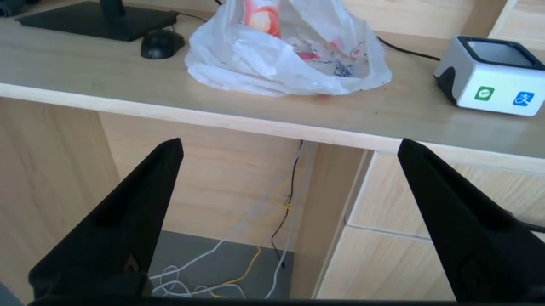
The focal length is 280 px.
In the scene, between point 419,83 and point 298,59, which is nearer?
point 298,59

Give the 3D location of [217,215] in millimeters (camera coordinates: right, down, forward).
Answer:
(-199, 217, 1090)

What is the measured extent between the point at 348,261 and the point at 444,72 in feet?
1.02

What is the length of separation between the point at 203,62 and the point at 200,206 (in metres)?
0.79

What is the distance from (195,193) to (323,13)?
0.77 meters

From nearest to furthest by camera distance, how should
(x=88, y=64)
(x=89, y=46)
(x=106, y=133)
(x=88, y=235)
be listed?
(x=88, y=235) < (x=88, y=64) < (x=89, y=46) < (x=106, y=133)

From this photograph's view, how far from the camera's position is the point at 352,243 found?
399 millimetres

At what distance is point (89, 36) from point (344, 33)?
42.7cm

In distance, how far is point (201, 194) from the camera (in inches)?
40.63

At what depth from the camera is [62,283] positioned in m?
0.06

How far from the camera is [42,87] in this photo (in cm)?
32.9

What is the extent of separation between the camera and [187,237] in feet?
3.84

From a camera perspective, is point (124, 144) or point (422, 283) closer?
point (422, 283)

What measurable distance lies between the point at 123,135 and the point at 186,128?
0.23m

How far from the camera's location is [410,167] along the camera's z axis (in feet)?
0.39

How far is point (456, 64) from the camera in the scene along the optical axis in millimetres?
369

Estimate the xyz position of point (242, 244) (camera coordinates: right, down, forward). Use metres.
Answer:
(-0.109, 0.352, 1.159)

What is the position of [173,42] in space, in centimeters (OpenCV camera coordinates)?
(-14.5, -18.0, 42.3)

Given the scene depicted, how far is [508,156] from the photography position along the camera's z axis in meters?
0.29

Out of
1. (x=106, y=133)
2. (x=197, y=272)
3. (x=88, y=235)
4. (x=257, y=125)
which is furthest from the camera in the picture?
(x=197, y=272)

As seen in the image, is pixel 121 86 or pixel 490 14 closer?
pixel 121 86

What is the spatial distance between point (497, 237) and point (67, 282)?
0.353 feet

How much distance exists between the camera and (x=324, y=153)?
0.63m
